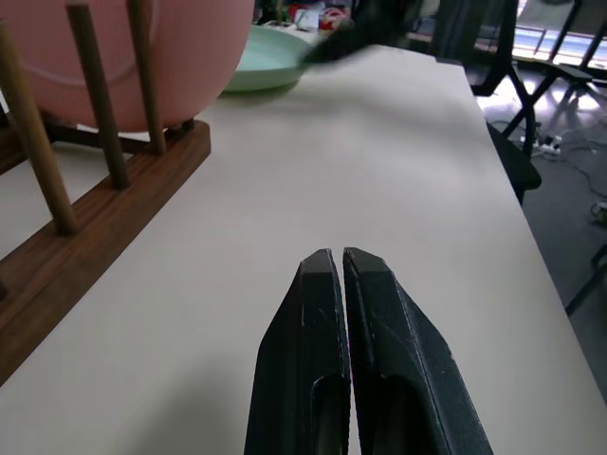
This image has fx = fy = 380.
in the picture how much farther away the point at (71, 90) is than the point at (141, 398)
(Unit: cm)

9.1

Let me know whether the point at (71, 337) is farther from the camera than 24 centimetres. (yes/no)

no

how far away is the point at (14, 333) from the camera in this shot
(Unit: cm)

12.6

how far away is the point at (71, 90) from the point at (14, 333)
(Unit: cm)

15.1

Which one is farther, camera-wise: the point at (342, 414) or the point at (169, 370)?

point at (169, 370)

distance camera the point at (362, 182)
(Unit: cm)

24.9

